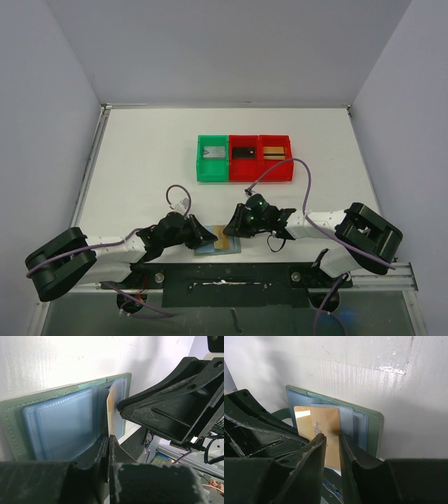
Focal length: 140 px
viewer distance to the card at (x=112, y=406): 6.1 inches.
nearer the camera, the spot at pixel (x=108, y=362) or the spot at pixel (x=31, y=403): The spot at pixel (x=31, y=403).
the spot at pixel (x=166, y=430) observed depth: 6.8 inches.
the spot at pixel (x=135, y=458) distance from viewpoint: 15.9 inches.
